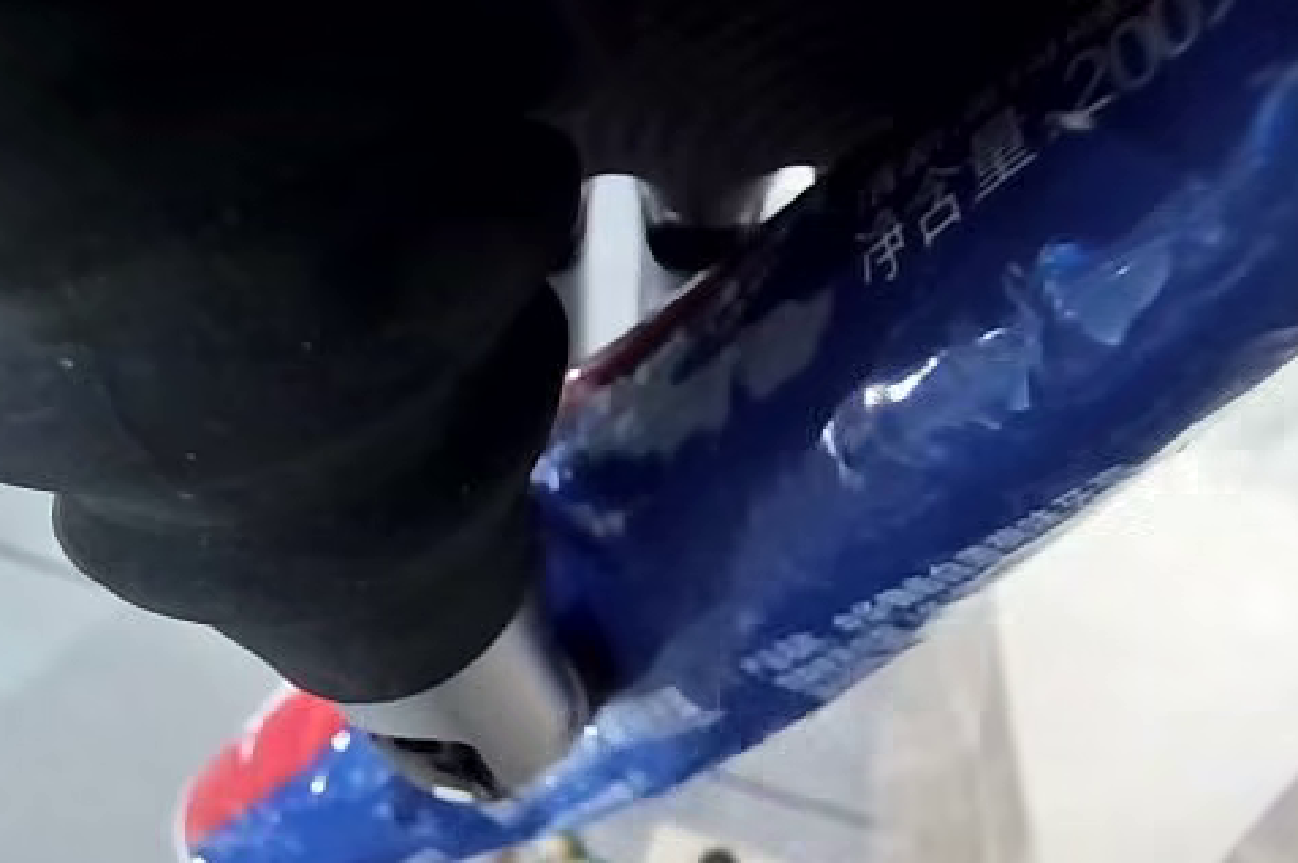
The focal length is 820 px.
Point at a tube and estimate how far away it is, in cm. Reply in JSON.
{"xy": [905, 443], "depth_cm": 7.8}
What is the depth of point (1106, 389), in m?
0.071
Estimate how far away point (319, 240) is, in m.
0.047
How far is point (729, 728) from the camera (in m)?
0.107
